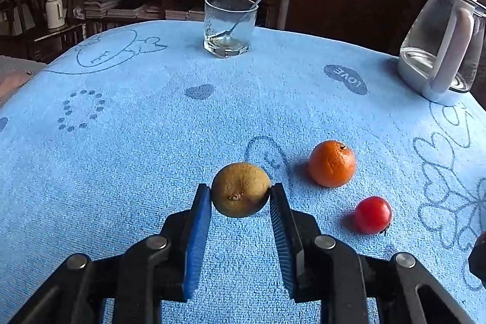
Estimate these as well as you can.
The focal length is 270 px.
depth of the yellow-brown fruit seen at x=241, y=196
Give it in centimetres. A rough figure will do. About 11 cm
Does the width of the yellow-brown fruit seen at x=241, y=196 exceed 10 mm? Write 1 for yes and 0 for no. 1
